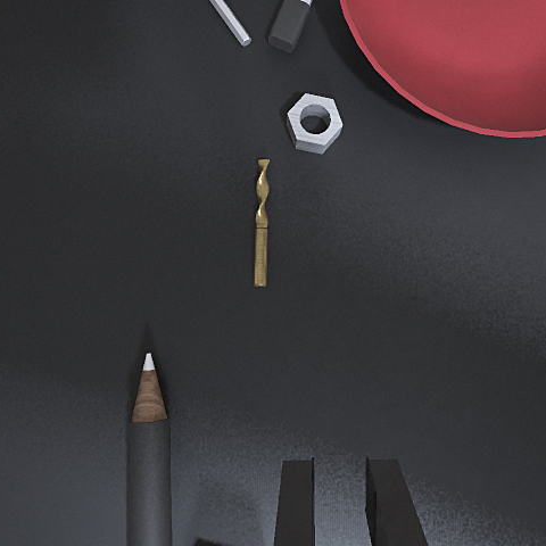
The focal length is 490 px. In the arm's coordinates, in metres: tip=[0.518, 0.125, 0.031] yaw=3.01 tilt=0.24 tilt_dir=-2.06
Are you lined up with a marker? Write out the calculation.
Marker: pixel (149, 464)
Spot straight below the gripper: (317, 434)
Gap right in the picture ≈ -0.080 m
Gap up in the picture ≈ -0.007 m
Picture right, in the arm's axes = (cos(yaw), sin(yaw)) = (cos(3.01), sin(3.01)) = (-0.991, 0.131)
Picture up, in the arm's axes = (-sin(yaw), cos(yaw)) = (-0.131, -0.991)
Move = gap right × picture right + gap up × picture up = -0.080 × (-0.991, 0.131) + (-0.007) × (-0.131, -0.991) = (0.080, -0.004) m
New position = tip + move = (0.518, 0.125) + (0.080, -0.004) = (0.598, 0.121) m
Length of the move = √(0.080² + (-0.004)²) = 0.080 m
Lined up (within 0.02 m)? 0.080 ≥ 0.02, so no
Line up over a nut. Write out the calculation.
Nut: pixel (319, 110)
Spot straight below the gripper: (317, 434)
Gap right in the picture ≈ 0.002 m
Gap up in the picture ≈ 0.171 m
Picture right, in the arm's axes = (cos(yaw), sin(yaw)) = (cos(3.01), sin(3.01)) = (-0.991, 0.131)
Picture up, in the arm's axes = (-sin(yaw), cos(yaw)) = (-0.131, -0.991)
Move = gap right × picture right + gap up × picture up = 0.002 × (-0.991, 0.131) + 0.171 × (-0.131, -0.991) = (-0.024, -0.169) m
New position = tip + move = (0.518, 0.125) + (-0.024, -0.169) = (0.494, -0.044) m
Length of the move = √((-0.024)² + (-0.169)²) = 0.171 m
Lined up before moving (within 0.02 m)? 0.171 ≥ 0.02, so no
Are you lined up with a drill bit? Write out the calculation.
Drill bit: pixel (262, 228)
Spot straight below the gripper: (317, 434)
Gap right in the picture ≈ -0.029 m
Gap up in the picture ≈ 0.106 m
Picture right, in the arm's axes = (cos(yaw), sin(yaw)) = (cos(3.01), sin(3.01)) = (-0.991, 0.131)
Picture up, in the arm's axes = (-sin(yaw), cos(yaw)) = (-0.131, -0.991)
Move = gap right × picture right + gap up × picture up = -0.029 × (-0.991, 0.131) + 0.106 × (-0.131, -0.991) = (0.015, -0.109) m
New position = tip + move = (0.518, 0.125) + (0.015, -0.109) = (0.533, 0.016) m
Length of the move = √(0.015² + (-0.109)²) = 0.110 m
Lined up (within 0.02 m)? 0.110 ≥ 0.02, so no
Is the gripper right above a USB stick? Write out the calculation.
USB stick: pixel (289, 24)
Spot straight below the gripper: (317, 434)
Gap right in the picture ≈ -0.015 m
Gap up in the picture ≈ 0.217 m
Picture right, in the arm's axes = (cos(yaw), sin(yaw)) = (cos(3.01), sin(3.01)) = (-0.991, 0.131)
Picture up, in the arm's axes = (-sin(yaw), cos(yaw)) = (-0.131, -0.991)
Move = gap right × picture right + gap up × picture up = -0.015 × (-0.991, 0.131) + 0.217 × (-0.131, -0.991) = (-0.014, -0.217) m
New position = tip + move = (0.518, 0.125) + (-0.014, -0.217) = (0.504, -0.092) m
Length of the move = √((-0.014)² + (-0.217)²) = 0.217 m
Lined up (within 0.02 m)? 0.217 ≥ 0.02, so no
